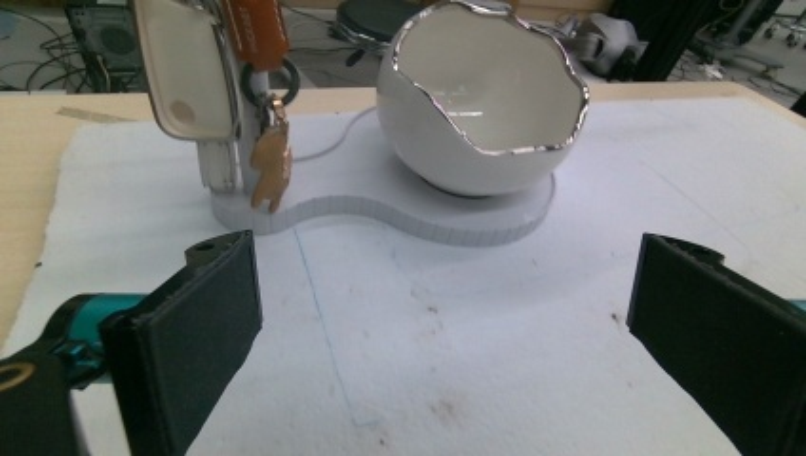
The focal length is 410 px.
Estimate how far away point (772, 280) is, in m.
0.30
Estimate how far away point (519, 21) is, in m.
0.28
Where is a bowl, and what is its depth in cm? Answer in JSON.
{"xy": [479, 105], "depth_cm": 31.8}
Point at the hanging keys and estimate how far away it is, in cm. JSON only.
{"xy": [268, 166], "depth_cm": 22.2}
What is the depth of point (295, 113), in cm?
38.2
